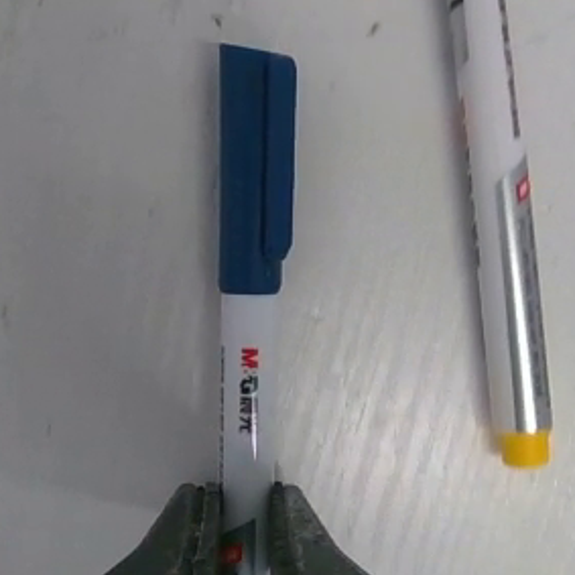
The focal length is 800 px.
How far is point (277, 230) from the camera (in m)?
0.134
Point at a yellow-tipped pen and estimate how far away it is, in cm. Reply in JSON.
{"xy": [500, 218], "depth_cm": 14.1}
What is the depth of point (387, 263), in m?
0.147
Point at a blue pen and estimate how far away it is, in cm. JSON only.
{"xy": [242, 421], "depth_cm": 14.2}
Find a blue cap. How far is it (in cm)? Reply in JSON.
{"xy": [257, 167], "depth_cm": 13.2}
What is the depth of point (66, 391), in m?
0.145
